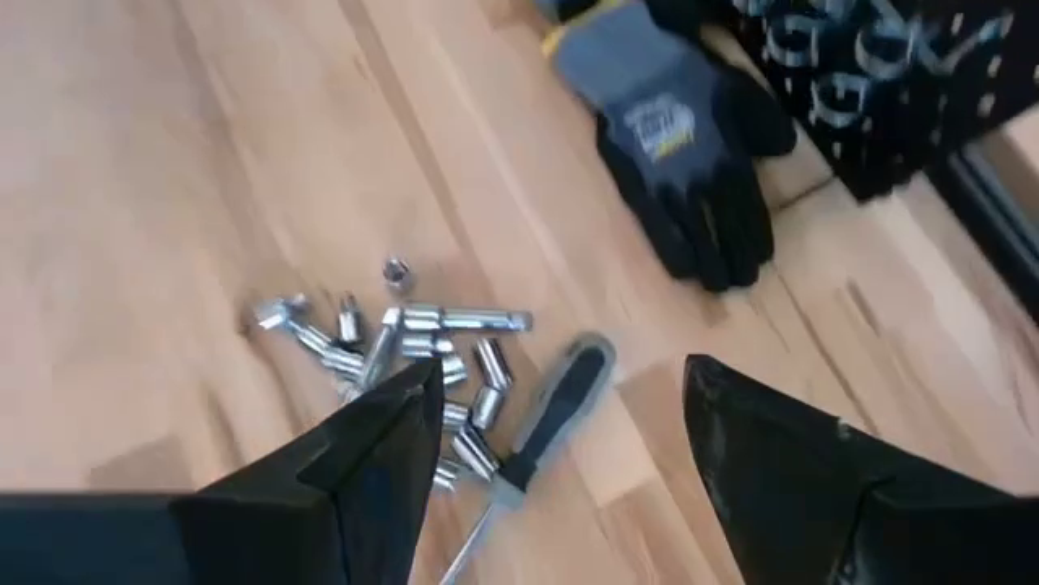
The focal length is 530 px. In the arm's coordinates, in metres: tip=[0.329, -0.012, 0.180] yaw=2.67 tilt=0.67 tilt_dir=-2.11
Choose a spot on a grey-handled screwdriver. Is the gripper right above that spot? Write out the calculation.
Grey-handled screwdriver: at (544, 413)
Where the gripper would land: (520, 424)
Error right in the picture ≈ 0.012 m
Error up in the picture ≈ 0.005 m
Picture right, in the arm's axes = (cos(yaw), sin(yaw)) = (cos(2.67), sin(2.67)) = (-0.891, 0.454)
Picture up, in the arm's axes = (-sin(yaw), cos(yaw)) = (-0.454, -0.891)
Move = error right × picture right + error up × picture up = 0.012 × (-0.891, 0.454) + 0.005 × (-0.454, -0.891) = (-0.013, 0.001) m
New position = tip + move = (0.329, -0.012) + (-0.013, 0.001) = (0.316, -0.011) m
Distance to move = √((-0.013)² + 0.001²) = 0.013 m
Lined up (within 0.02 m)? 0.013 < 0.02, so yes
